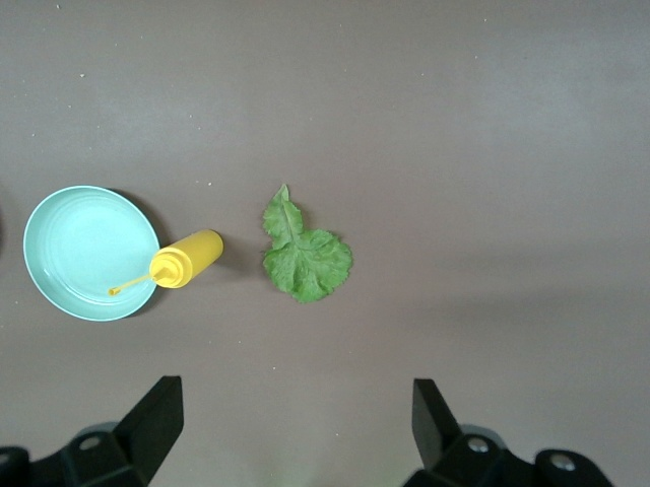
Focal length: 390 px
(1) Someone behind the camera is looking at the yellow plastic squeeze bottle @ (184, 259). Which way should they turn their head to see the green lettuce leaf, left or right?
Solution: Right.
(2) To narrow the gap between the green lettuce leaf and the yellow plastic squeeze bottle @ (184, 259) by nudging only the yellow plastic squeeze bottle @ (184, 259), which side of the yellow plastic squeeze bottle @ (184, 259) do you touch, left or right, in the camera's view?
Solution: Left.
